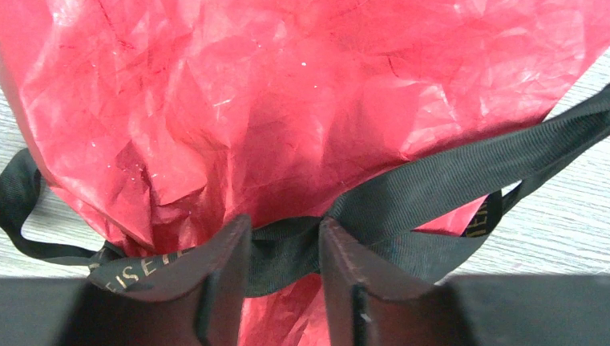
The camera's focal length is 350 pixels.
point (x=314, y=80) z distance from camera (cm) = 13.2
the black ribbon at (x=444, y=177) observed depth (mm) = 128
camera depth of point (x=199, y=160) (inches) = 5.9
